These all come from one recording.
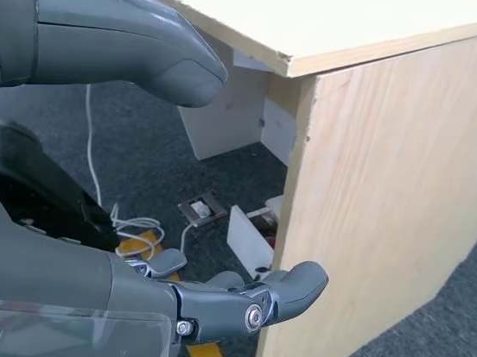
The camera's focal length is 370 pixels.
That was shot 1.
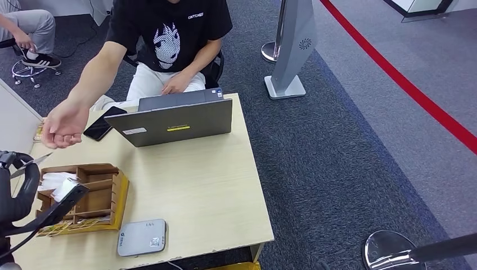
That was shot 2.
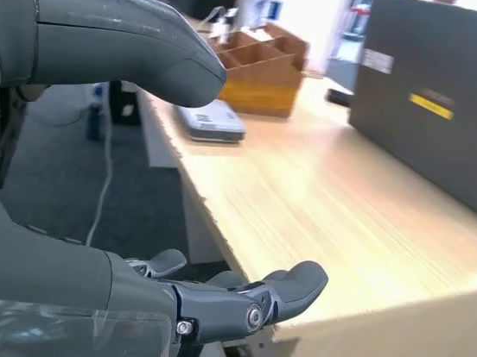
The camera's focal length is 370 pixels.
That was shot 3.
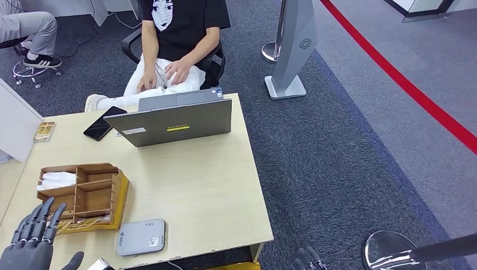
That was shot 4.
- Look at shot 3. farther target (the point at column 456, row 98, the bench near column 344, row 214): the point at column 456, row 98
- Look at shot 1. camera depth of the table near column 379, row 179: 42.6 centimeters
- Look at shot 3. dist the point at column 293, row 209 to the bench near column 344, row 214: 6.8 centimeters
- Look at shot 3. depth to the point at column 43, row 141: 181.3 centimeters
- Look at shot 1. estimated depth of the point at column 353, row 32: 29.9 centimeters
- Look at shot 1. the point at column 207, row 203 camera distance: 121.1 centimeters
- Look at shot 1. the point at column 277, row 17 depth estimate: 32.1 centimeters
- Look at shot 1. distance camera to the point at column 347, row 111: 31.8 centimeters
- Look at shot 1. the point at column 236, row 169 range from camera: 135.0 centimeters
